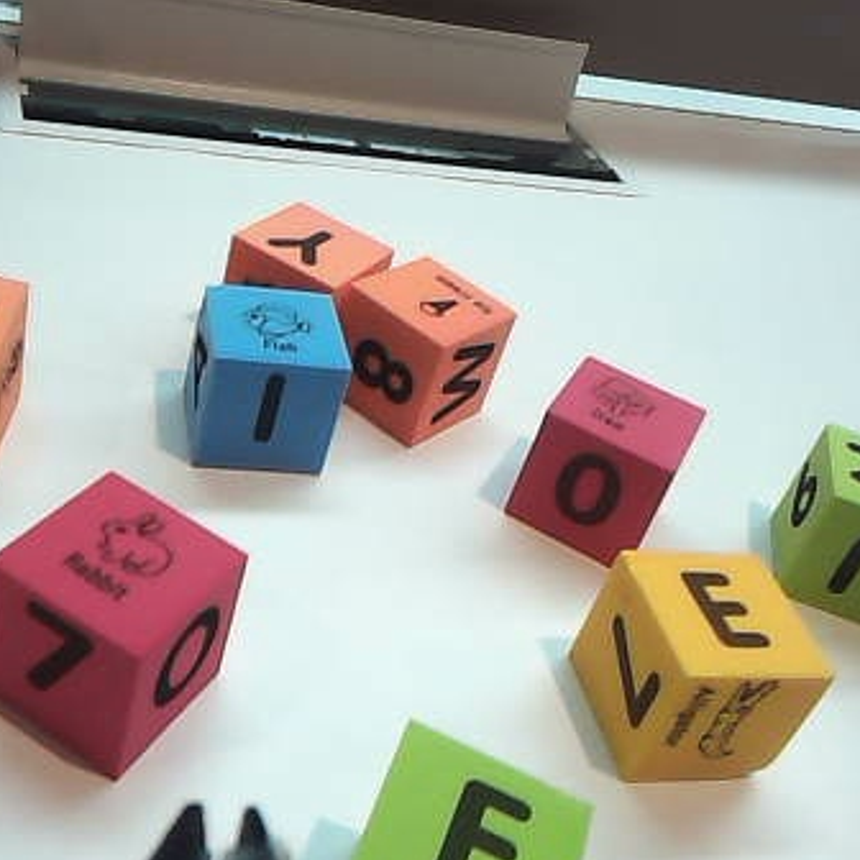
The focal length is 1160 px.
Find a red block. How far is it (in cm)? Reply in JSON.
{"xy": [113, 595], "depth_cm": 30.3}
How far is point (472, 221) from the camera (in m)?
0.653
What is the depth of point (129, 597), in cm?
30.4
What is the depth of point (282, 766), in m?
0.333
